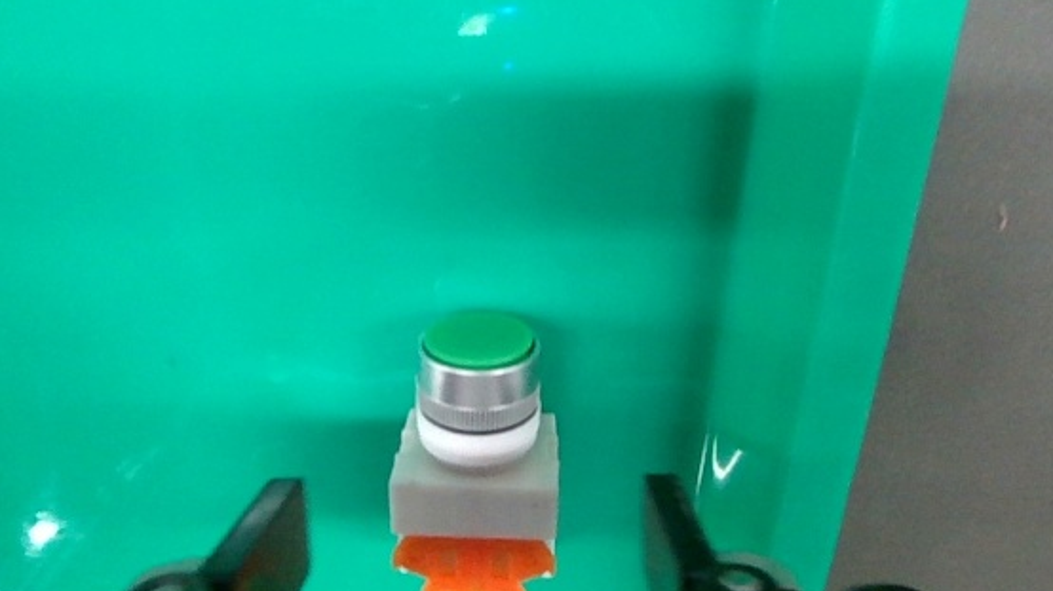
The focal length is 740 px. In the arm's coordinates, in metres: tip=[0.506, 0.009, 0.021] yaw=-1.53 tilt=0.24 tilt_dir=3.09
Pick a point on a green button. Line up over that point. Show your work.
Green button: pixel (474, 441)
Where the gripper would land: (476, 537)
Error right in the picture ≈ 0.001 m
Error up in the picture ≈ 0.026 m
Picture right, in the arm's axes = (cos(yaw), sin(yaw)) = (cos(-1.53), sin(-1.53)) = (0.041, -0.999)
Picture up, in the arm's axes = (-sin(yaw), cos(yaw)) = (0.999, 0.041)
Move = error right × picture right + error up × picture up = 0.001 × (0.041, -0.999) + 0.026 × (0.999, 0.041) = (0.026, 0.000) m
Target = tip + move = (0.506, 0.009) + (0.026, 0.000) = (0.532, 0.009) m
Length of the move = √(0.026² + 0.000²) = 0.026 m
Lined up before the move (within 0.02 m)? 0.026 ≥ 0.02, so no
